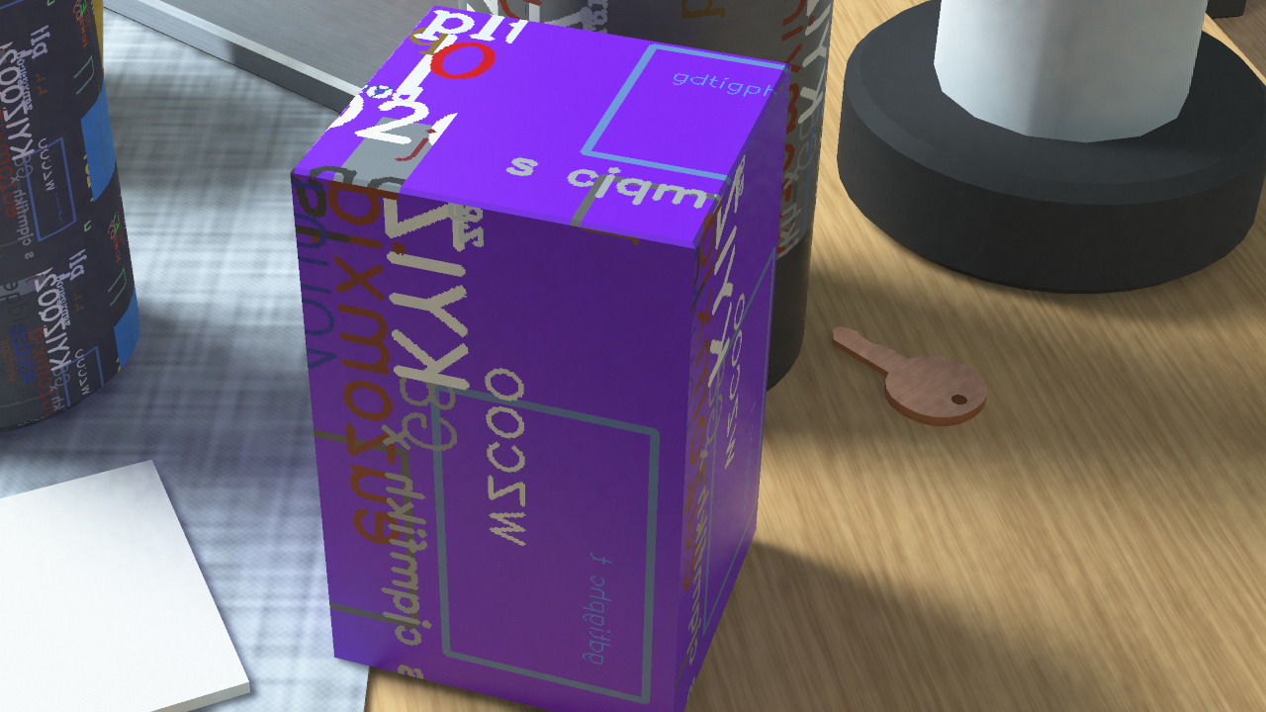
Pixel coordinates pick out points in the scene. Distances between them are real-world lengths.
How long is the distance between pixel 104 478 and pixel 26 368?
0.032 metres

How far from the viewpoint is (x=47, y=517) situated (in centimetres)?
46.5

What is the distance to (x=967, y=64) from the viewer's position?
557 millimetres

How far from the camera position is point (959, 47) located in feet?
1.831

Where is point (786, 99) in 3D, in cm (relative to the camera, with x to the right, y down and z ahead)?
(3.0, -5.0, 40.1)

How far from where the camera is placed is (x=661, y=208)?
0.354 m

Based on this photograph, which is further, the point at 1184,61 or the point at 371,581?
the point at 1184,61

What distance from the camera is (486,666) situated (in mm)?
421

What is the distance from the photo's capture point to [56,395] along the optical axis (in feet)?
1.604

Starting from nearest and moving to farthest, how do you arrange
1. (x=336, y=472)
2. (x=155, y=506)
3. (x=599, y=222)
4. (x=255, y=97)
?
(x=599, y=222), (x=336, y=472), (x=155, y=506), (x=255, y=97)

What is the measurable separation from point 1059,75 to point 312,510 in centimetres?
22.7

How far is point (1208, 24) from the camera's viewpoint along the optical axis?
684 mm

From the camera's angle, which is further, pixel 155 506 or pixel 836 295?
pixel 836 295

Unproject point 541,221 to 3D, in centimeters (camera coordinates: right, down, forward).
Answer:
(-1.6, -2.3, 35.2)

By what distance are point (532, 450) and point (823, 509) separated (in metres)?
0.117

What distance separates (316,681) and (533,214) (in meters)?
0.130

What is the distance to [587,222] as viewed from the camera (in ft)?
1.150

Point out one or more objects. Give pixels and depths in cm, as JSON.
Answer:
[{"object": "box", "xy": [541, 355], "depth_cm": 36.9}]
